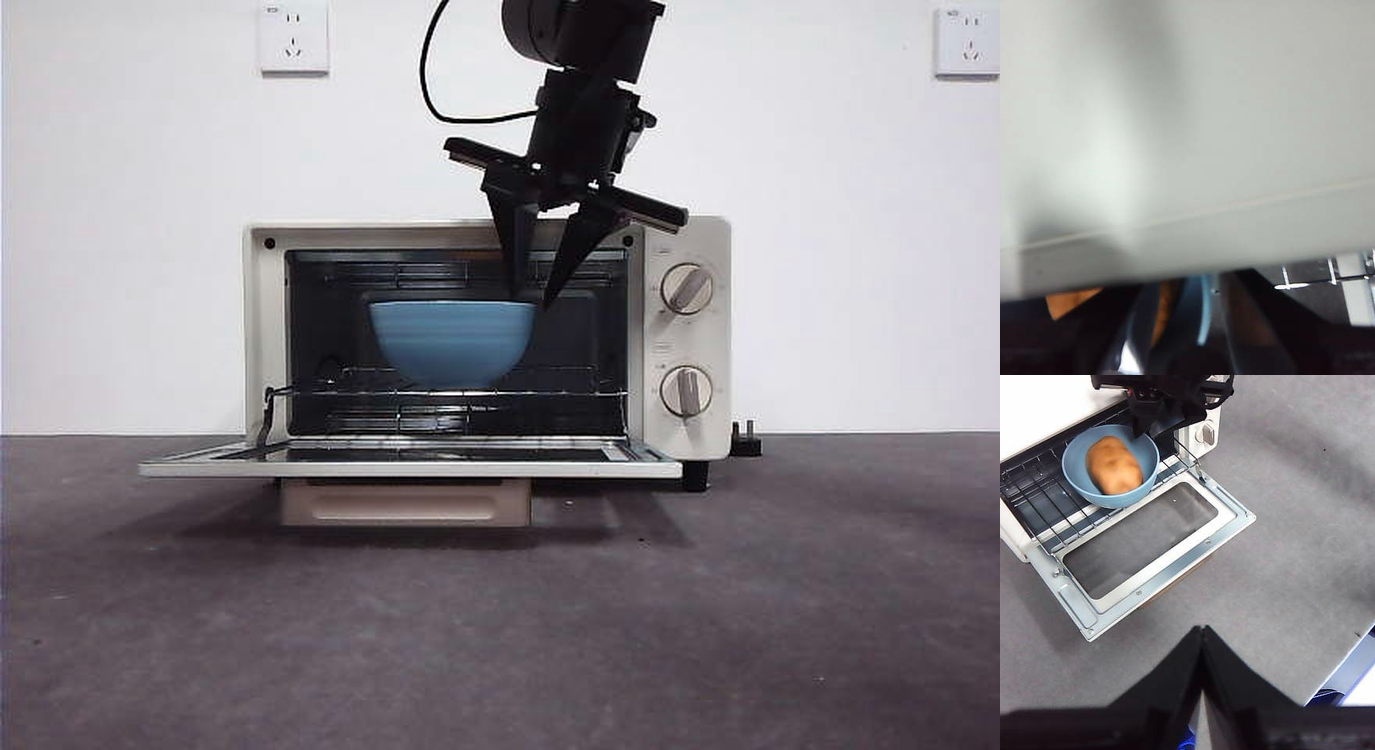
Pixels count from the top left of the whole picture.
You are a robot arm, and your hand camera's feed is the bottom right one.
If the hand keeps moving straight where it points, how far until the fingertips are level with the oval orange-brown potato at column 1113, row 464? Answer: Approximately 35.8 cm.
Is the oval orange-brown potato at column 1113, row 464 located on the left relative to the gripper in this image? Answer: yes
